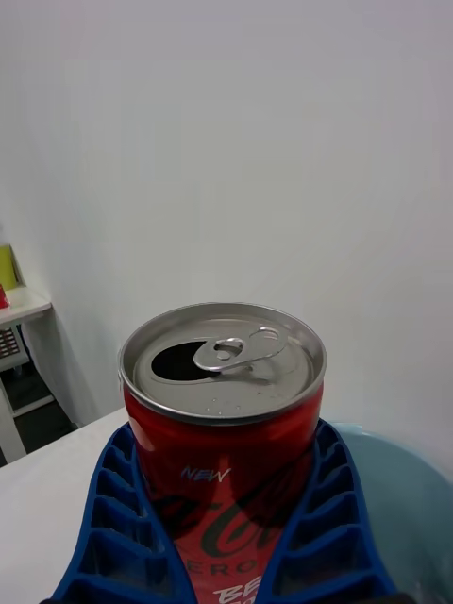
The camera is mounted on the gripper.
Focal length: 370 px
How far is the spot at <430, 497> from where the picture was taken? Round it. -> Close to 25 cm.
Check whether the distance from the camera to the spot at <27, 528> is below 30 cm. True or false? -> False
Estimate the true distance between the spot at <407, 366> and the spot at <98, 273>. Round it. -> About 66 cm apart.
